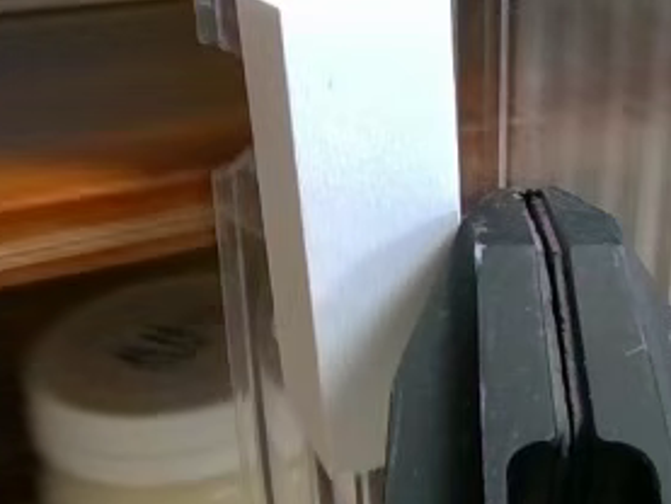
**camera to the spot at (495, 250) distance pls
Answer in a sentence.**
The depth is 3.5 inches.

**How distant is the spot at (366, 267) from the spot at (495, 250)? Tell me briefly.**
0.5 inches or so.

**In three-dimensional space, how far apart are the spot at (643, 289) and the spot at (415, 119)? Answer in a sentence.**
I'd say 1.1 inches.

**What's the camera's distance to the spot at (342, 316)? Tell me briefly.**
Estimated at 3.9 inches.

